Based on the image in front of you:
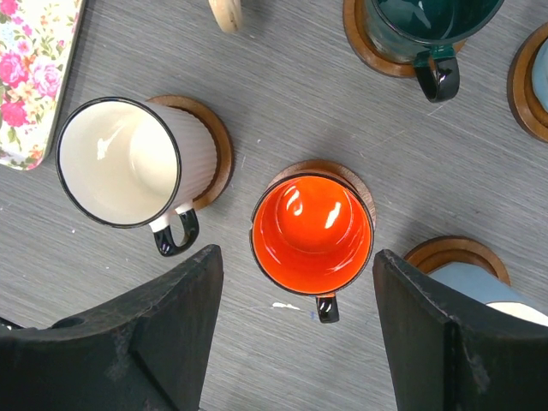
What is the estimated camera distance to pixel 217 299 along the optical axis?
141 millimetres

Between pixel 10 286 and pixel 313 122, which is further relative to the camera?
pixel 10 286

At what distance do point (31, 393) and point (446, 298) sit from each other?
84 mm

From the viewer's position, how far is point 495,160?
1.041ft

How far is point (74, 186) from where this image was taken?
0.885 ft

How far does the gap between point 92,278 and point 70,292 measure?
30 millimetres

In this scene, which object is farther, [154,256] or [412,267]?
[154,256]

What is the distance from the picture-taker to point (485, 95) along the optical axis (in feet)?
1.014

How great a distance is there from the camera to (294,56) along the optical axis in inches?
12.91

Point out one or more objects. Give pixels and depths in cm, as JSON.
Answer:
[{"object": "coaster", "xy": [213, 141], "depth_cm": 33.9}, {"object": "orange cup", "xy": [311, 233], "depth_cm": 34.1}, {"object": "green cup", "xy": [425, 20], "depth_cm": 29.8}, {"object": "cream cup", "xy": [122, 173], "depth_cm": 29.9}]

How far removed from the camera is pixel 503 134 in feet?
1.025

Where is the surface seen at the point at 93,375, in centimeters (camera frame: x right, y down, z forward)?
(-2.9, 2.7, 6.1)

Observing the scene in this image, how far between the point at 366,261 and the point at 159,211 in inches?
5.78

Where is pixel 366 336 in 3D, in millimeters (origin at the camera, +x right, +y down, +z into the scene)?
(94, 133, 365)

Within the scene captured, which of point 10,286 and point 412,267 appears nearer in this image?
point 412,267

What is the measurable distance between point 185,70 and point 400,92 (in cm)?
19.4

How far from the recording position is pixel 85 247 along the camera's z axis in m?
0.391

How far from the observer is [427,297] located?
3.44 inches
